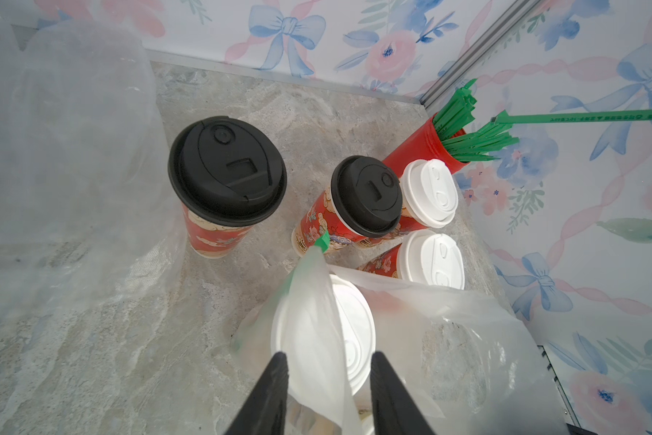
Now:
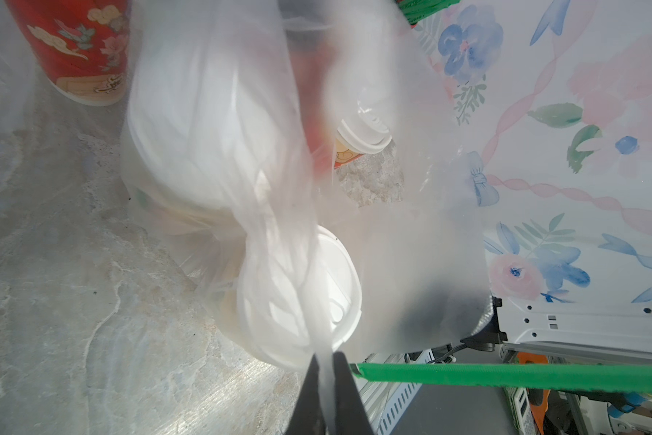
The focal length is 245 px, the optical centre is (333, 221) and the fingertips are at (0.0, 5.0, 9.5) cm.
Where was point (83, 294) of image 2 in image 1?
[192, 430]
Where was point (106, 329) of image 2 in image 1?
out of view
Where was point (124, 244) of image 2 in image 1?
[224, 379]
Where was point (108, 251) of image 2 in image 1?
[213, 386]
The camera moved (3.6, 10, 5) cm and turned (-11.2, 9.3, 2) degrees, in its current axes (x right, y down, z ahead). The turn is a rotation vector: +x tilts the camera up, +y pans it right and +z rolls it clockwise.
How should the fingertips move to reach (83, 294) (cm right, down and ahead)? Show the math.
Match in image 1: (192, 430)
Lens distortion: small, but non-square pixels can throw off triangulation
Depth ≈ 21.9 cm
Right of the camera ≈ -22.4 cm
Down from the camera ≈ 6.1 cm
Offset = (right, down, depth) - fingertips = (-22.4, 6.1, 21.9) - (0.0, 5.0, 9.5) = (-22.4, 1.1, 12.4) cm
Would closing now pinch that exact spot? no
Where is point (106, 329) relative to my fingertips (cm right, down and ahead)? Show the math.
Match in image 1: out of view, so can't triangulate
Depth ≈ 22.4 cm
Right of the camera ≈ -20.7 cm
Down from the camera ≈ 9.2 cm
Offset = (right, down, depth) - fingertips = (-20.7, 9.2, 22.4) - (0.0, 5.0, 9.5) = (-20.7, 4.2, 12.9) cm
Would closing now pinch that exact spot? no
